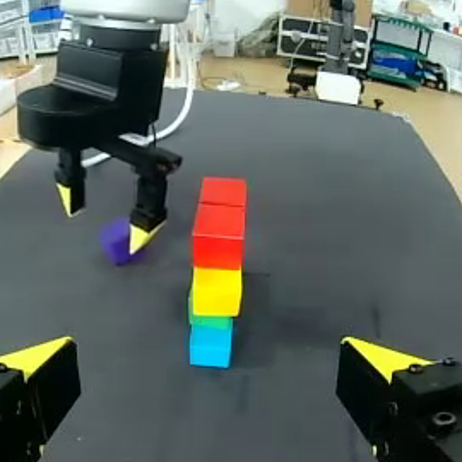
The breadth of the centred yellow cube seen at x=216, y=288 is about 32 millimetres.
